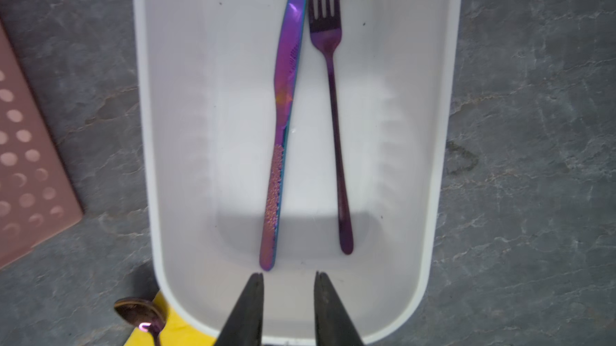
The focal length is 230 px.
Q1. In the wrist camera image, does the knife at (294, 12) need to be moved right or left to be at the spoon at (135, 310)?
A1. left

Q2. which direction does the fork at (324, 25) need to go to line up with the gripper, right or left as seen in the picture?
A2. left

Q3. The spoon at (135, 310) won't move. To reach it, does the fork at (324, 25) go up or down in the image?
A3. down

